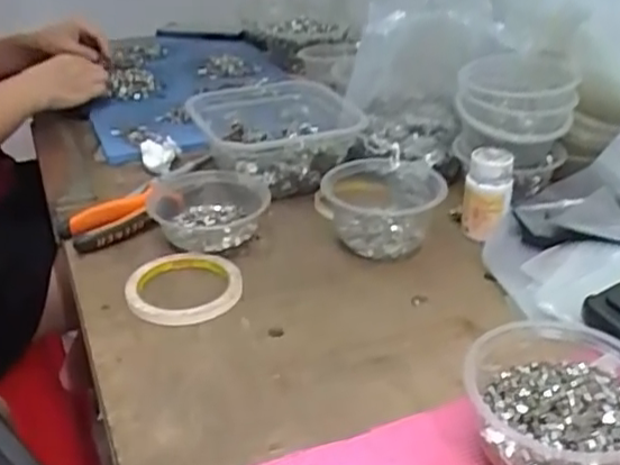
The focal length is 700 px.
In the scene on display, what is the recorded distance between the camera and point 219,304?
1.932 ft

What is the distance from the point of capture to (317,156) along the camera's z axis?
752 mm

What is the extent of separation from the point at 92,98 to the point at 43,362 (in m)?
0.428

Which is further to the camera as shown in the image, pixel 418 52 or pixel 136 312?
pixel 418 52

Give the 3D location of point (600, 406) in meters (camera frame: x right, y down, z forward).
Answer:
(0.170, 0.102, 0.406)

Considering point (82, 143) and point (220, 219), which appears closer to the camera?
point (220, 219)

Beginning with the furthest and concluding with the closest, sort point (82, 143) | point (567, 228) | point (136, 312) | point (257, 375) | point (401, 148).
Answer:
1. point (82, 143)
2. point (401, 148)
3. point (567, 228)
4. point (136, 312)
5. point (257, 375)

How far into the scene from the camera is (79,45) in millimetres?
1054

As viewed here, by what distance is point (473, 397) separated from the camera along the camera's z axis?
0.437 metres

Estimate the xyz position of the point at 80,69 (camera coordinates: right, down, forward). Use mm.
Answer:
(-322, -229, 1000)

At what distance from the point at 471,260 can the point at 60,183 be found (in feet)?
1.465

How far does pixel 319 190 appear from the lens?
2.419 feet

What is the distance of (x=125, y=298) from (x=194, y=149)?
12.60 inches

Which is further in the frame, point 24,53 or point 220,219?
point 24,53

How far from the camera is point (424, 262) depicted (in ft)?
2.125

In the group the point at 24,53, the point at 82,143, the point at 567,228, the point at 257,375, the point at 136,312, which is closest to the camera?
the point at 257,375

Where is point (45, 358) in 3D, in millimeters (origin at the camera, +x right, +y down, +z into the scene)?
(-421, 201, 1138)

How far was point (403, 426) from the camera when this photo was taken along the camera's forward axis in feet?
1.506

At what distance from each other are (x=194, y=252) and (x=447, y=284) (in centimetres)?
23.1

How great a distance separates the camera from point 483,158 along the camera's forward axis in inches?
25.48

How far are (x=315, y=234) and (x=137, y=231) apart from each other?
0.171 metres

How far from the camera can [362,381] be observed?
510mm

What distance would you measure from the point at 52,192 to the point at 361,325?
1.298ft
